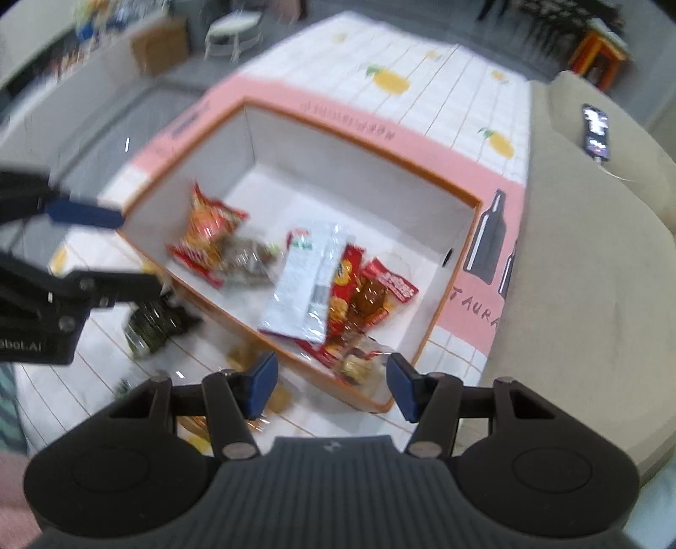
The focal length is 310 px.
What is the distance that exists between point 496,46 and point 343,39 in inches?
74.09

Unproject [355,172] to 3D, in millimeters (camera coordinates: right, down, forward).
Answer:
(24, -124, 333)

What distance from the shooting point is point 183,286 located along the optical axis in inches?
9.09

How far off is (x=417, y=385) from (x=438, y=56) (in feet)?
2.607

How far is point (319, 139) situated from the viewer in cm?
31.6

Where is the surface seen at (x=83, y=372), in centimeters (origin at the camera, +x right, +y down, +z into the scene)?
(-31.7, 11.0, 29.8)

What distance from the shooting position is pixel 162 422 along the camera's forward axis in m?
0.061

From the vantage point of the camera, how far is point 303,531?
3.6 cm

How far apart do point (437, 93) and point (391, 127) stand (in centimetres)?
17.6

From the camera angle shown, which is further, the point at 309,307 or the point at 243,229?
the point at 243,229

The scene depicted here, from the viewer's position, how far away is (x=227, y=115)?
0.303m

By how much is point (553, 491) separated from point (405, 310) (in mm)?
308

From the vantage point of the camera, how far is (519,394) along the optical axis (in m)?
0.076

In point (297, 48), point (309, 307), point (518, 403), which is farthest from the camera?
point (297, 48)

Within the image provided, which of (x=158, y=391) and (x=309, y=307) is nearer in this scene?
(x=158, y=391)

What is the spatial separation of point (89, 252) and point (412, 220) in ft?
1.447

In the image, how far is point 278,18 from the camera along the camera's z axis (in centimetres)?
142.9

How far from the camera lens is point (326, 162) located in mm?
343

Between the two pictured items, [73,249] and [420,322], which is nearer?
[420,322]

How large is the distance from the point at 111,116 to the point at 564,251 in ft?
5.623

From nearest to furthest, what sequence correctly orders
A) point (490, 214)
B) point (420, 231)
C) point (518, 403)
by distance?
point (518, 403) < point (420, 231) < point (490, 214)

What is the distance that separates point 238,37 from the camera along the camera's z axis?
112.9cm

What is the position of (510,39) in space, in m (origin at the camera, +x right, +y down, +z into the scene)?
(1.459, -2.039, 1.711)
